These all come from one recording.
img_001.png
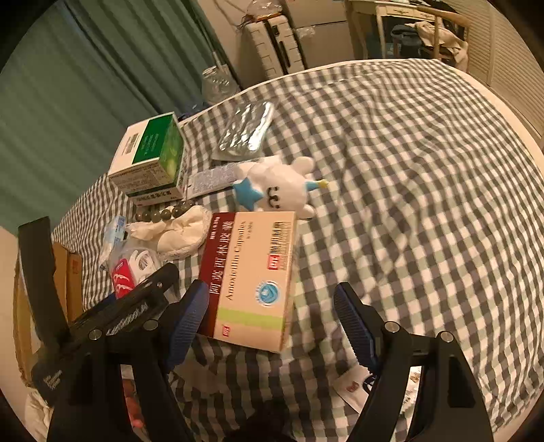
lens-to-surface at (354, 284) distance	0.137 m
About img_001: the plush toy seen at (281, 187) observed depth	0.150 m
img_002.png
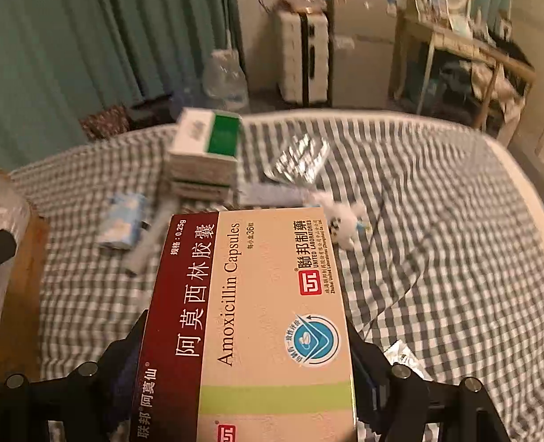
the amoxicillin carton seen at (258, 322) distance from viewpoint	0.083 m
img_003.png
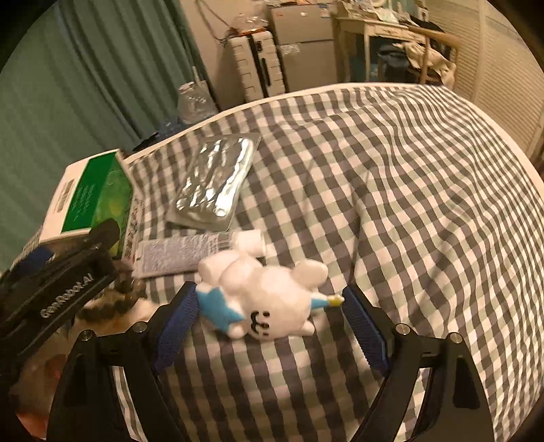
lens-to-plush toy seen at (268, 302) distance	0.092 m
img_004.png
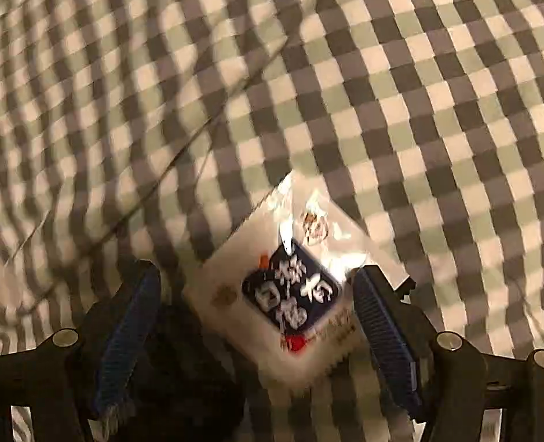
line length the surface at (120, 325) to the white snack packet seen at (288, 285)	0.058 m
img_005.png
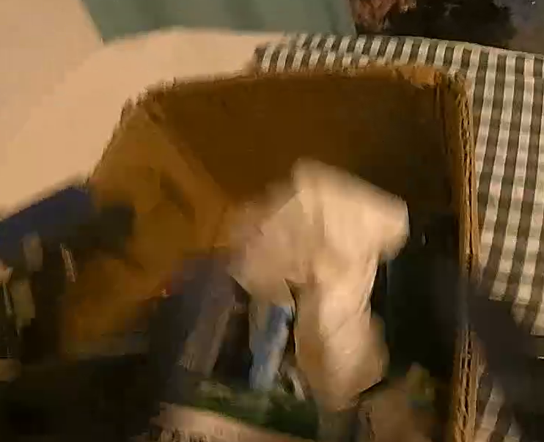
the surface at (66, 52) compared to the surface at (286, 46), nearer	The surface at (286, 46)
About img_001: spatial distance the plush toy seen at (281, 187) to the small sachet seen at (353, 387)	0.157 m
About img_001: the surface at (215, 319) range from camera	0.133 m
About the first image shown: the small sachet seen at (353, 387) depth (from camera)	0.108 m
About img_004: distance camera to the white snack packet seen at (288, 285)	0.121 m
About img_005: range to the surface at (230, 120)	0.325 m
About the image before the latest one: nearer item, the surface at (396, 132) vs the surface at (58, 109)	The surface at (396, 132)
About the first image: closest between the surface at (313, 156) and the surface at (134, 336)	The surface at (134, 336)
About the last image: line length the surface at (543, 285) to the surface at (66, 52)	0.687 m
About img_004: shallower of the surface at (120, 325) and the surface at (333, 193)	The surface at (120, 325)
